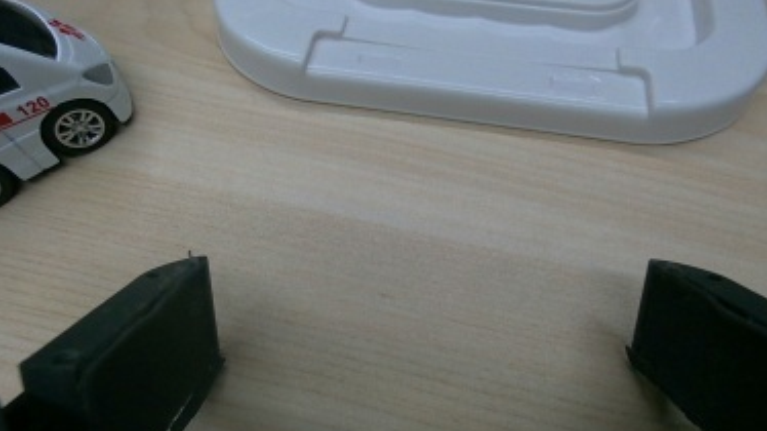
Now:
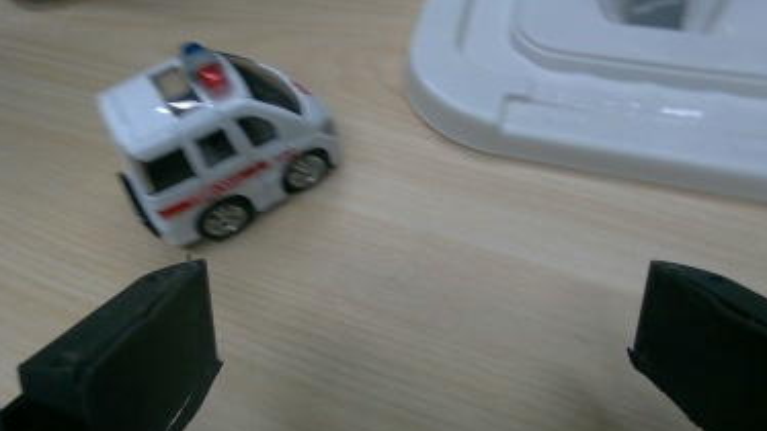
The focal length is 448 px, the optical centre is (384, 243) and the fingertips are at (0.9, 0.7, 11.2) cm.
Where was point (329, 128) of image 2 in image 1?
[104, 75]
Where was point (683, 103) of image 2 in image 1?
[509, 37]
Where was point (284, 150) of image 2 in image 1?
[31, 101]
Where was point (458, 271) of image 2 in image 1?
[257, 232]
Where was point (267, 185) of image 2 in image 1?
[22, 146]
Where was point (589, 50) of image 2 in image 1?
out of view
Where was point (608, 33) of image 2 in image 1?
out of view
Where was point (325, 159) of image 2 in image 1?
[106, 113]
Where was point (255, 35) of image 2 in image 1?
out of view
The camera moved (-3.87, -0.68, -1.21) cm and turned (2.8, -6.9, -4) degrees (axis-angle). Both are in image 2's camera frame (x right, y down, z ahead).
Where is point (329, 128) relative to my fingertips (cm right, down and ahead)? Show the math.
Match in image 1: (104, 75)
Lens distortion: small
With the camera's turn undone = (104, 75) rotated by (-2.8, 6.9, 4) degrees = (188, 93)
Disparity in x = 188 - 329 = -141 px
Pixels from centre = 188 - 384 = -196 px
Depth = (focal length × move right - pixels from centre × move ahead) / disparity = (448 × (-3.87) - (-196) × (-1.21)) / (-141) = (-1733.76 - 237.16) / (-141) = -1970.92 / (-141) = 14.0 cm
Right of the camera = (x - centre x) × depth / focal length = (329 - 384) × 14.0 / 448 = -1.7 cm
Down from the camera = (y - centre y) × depth / focal length = (128 - 243) × 14.0 / 448 = -3.6 cm
From the fingertips = (right, down, depth) - fingertips = (-1.7, -3.6, 14.0) - (0.9, 0.7, 11.2) = (-2.6, -4.3, 2.8) cm
If I closed now, would that point be between the fingertips? no
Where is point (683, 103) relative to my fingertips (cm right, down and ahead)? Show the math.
Match in image 1: (509, 37)
Lens distortion: small
With the camera's turn undone = (509, 37) rotated by (-2.8, 6.9, 4) degrees = (580, 66)
Disparity in x = 580 - 683 = -103 px
Pixels from centre = 580 - 384 = 196 px
Depth = (focal length × move right - pixels from centre × move ahead) / disparity = (448 × (-3.87) - 196 × (-1.21)) / (-103) = (-1733.76 - (-237.16)) / (-103) = -1496.6 / (-103) = 14.5 cm
Right of the camera = (x - centre x) × depth / focal length = (683 - 384) × 14.5 / 448 = 9.7 cm
Down from the camera = (y - centre y) × depth / focal length = (103 - 243) × 14.5 / 448 = -4.5 cm
From the fingertips = (right, down, depth) - fingertips = (9.7, -4.5, 14.5) - (0.9, 0.7, 11.2) = (8.8, -5.2, 3.3) cm
If I closed now, would that point be between the fingertips? no
